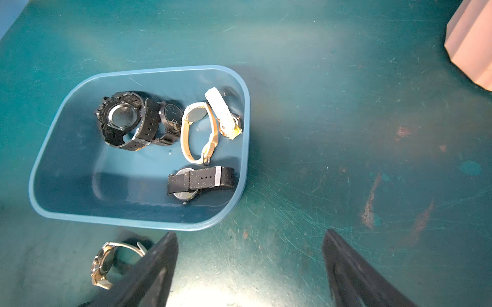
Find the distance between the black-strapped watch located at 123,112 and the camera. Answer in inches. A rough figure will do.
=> around 10 in
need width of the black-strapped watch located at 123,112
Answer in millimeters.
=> around 80 mm
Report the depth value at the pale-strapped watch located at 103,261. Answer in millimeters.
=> around 196 mm
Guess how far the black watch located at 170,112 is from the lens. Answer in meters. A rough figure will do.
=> around 0.23 m
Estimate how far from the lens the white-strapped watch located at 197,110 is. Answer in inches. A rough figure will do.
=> around 9 in
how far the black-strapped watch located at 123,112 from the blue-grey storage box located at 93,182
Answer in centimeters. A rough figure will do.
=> around 10 cm
